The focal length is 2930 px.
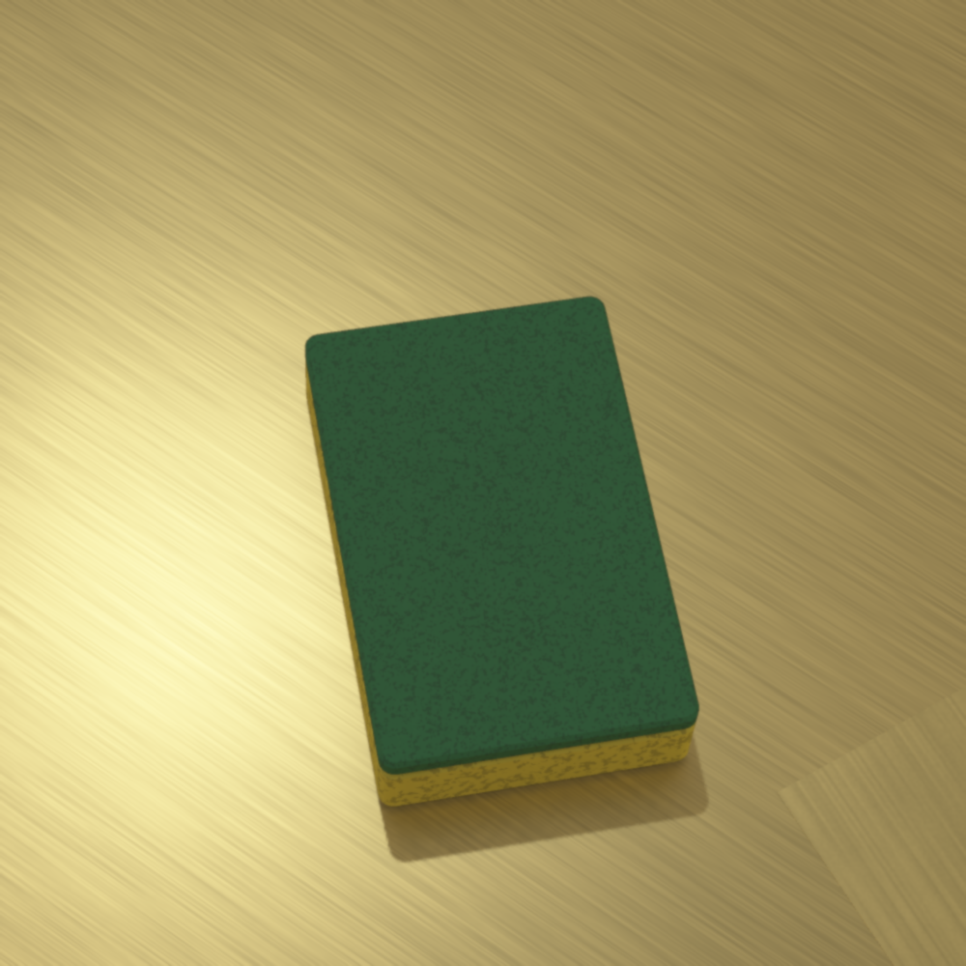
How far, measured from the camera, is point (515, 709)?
66.1 cm

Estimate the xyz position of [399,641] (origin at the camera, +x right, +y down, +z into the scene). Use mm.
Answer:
(-19, 36, 667)

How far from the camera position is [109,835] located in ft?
2.202

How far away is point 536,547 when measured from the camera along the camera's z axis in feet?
2.230

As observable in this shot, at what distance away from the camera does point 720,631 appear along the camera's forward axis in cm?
70.1

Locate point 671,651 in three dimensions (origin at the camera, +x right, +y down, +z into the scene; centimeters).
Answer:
(4.3, 3.9, 66.9)

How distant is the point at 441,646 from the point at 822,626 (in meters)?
0.098

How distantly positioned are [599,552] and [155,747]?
113 mm

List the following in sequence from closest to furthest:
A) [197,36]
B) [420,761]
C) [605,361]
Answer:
[420,761] < [605,361] < [197,36]

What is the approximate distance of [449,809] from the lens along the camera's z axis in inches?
26.67

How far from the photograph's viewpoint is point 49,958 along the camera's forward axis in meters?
0.657

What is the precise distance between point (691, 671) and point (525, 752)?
0.043m

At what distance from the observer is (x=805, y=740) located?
0.689 meters

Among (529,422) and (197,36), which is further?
(197,36)

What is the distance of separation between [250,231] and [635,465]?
126 millimetres

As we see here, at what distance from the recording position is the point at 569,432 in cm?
69.4

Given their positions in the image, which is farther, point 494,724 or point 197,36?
point 197,36
